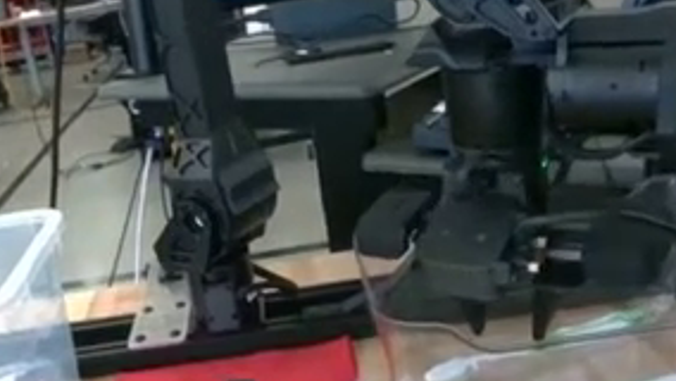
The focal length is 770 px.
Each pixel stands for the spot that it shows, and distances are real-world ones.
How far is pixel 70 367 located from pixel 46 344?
0.065 m

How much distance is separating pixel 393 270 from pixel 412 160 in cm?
33.6

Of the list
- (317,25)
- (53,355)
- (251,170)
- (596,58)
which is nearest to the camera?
(596,58)

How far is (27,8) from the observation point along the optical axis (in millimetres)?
4945

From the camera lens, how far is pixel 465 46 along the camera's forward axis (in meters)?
0.461

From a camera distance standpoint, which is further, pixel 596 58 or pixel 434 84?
pixel 434 84

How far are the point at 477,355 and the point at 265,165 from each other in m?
0.221

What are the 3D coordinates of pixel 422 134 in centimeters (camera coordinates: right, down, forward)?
(8.5, -5.7, 85.3)

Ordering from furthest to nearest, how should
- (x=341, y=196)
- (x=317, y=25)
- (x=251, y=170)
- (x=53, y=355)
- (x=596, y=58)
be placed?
(x=317, y=25) > (x=341, y=196) > (x=251, y=170) > (x=53, y=355) > (x=596, y=58)

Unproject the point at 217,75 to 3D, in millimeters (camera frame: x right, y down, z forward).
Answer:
(-90, -84, 573)

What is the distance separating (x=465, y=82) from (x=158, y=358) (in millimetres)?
329

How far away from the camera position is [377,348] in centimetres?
61.2

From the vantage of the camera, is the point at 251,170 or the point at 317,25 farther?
the point at 317,25

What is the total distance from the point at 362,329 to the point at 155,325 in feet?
0.578

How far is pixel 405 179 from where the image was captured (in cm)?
86.5

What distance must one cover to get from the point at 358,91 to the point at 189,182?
335 mm

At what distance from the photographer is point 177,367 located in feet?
1.998

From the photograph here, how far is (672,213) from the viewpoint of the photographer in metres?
0.623

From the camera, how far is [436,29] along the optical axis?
468mm

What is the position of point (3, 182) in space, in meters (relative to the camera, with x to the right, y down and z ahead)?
(-1.832, -0.055, 4.042)

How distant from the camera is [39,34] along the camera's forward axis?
5094mm

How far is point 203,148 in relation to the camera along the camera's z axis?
1.878 ft
